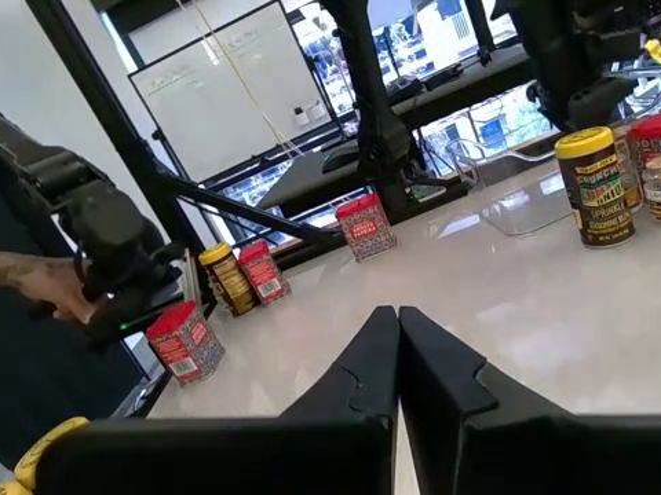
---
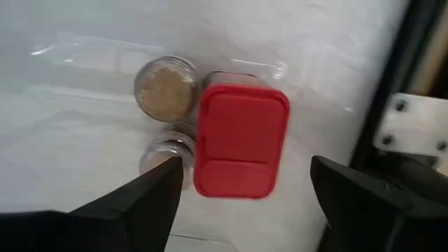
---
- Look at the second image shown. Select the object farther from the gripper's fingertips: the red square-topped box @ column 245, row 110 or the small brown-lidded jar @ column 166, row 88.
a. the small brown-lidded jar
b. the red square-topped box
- a.
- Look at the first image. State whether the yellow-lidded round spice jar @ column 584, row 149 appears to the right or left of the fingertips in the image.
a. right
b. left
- a.
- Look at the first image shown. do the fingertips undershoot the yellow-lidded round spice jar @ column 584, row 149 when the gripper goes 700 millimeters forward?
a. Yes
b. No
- b.
